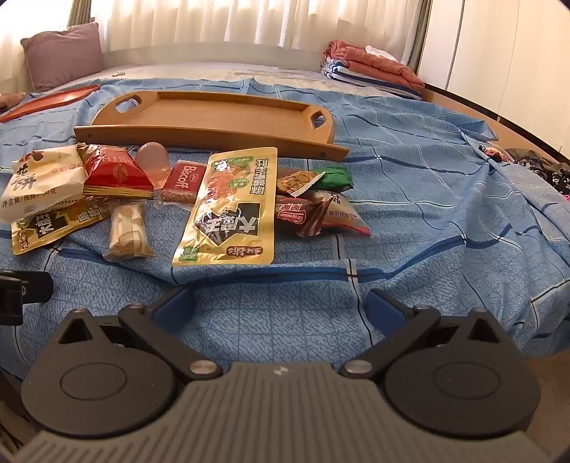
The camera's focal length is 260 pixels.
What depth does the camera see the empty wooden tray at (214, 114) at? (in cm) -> From the viewpoint of this photo, the empty wooden tray at (214, 114) is 40.8 cm away.
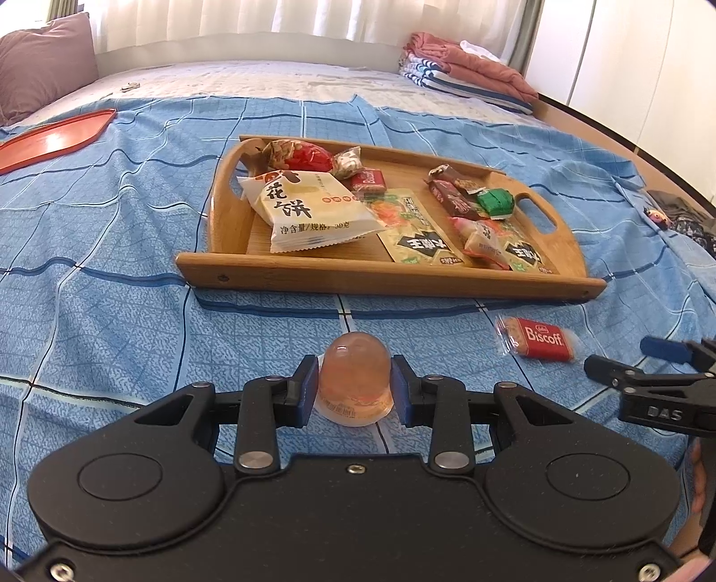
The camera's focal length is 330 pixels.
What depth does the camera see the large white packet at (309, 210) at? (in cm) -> From the viewpoint of this photo, the large white packet at (309, 210) is 24.4 cm away.
